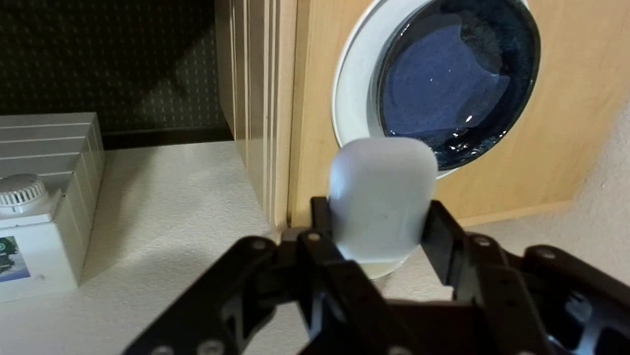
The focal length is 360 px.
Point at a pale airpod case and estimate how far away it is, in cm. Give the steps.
Pixel: (384, 189)
Endpoints: (328, 198), (426, 213)
Size in the image = √((426 − 328)² + (213 − 198)²) = 99 px
Physical size ≈ 4.3 cm
Depth = focal length × physical size / size in the image = 360 × 4.3 / 99 = 15.6 cm
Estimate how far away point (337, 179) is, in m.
0.151
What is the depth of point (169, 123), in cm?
108.2
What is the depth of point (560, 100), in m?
0.536
